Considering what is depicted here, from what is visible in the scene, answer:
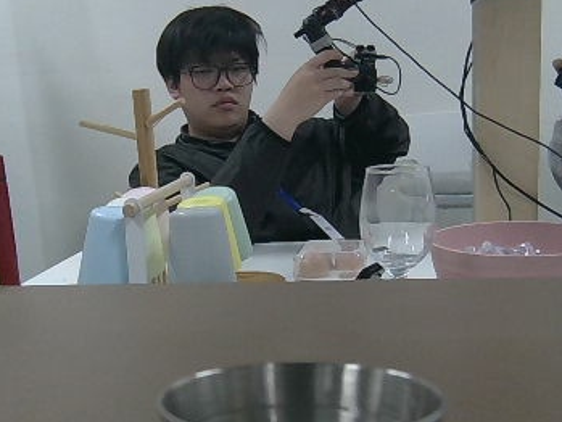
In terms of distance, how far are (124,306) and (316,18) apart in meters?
0.824

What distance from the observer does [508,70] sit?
1.211 meters

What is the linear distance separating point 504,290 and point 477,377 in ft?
0.641

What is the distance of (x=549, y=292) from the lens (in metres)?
0.616

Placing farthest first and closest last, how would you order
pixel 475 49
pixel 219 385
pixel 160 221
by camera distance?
1. pixel 475 49
2. pixel 160 221
3. pixel 219 385

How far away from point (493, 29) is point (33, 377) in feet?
3.160

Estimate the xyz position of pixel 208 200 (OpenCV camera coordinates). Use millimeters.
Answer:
(-82, -12, 845)

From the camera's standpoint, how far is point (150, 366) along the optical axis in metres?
0.493

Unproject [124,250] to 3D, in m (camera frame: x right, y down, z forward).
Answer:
(-0.162, 0.041, 0.769)

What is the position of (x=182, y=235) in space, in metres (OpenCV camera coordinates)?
(-0.101, 0.026, 0.768)

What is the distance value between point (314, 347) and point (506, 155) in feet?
2.630

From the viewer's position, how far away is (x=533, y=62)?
121.0 cm

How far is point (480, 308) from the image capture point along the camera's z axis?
1.909 ft

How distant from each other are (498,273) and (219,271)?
28.6 centimetres

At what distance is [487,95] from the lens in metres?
1.224

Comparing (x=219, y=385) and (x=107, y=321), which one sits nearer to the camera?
(x=219, y=385)

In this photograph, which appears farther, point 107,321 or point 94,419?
point 107,321

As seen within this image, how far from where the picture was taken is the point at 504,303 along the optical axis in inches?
23.33

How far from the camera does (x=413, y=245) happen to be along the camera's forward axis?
2.456 ft

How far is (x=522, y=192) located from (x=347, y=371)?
114.4 cm

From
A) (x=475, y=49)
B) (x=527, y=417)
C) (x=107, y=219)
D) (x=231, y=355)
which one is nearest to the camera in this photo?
(x=527, y=417)

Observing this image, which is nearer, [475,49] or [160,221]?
[160,221]

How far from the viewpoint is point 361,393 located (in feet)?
0.470
